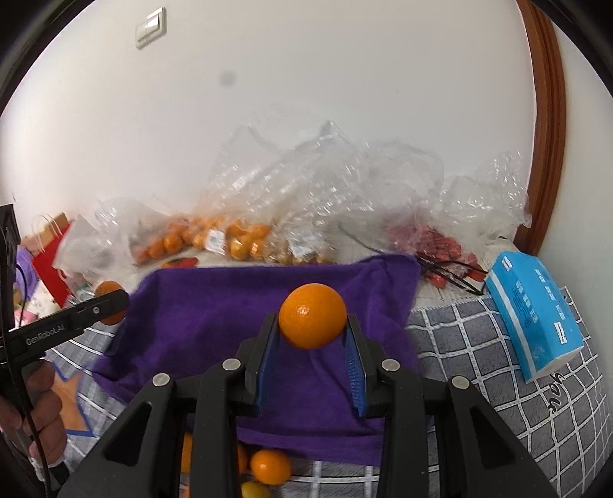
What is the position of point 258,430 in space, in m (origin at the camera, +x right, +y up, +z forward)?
(-0.046, -0.149, 0.166)

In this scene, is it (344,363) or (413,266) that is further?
(413,266)

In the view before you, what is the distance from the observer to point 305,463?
0.143 metres

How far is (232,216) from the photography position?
1.269 ft

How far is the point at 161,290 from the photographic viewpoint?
30.6cm

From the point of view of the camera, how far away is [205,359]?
22.9 centimetres

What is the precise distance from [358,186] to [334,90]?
0.191 meters

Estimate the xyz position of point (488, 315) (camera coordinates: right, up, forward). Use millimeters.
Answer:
(210, -65, 216)

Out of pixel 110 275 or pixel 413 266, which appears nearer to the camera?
pixel 413 266

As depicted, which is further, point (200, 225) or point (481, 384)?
point (200, 225)

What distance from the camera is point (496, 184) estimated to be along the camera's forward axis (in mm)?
272

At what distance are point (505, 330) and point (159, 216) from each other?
0.576 meters

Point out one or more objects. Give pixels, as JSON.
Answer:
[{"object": "blue tissue pack", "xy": [536, 310]}, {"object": "red paper bag", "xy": [50, 264]}]

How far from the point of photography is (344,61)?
0.901ft

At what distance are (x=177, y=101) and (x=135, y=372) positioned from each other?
0.465 meters

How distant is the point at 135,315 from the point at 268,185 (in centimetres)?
28.5

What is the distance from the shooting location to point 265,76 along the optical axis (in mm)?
301

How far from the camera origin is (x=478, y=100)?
26.6cm
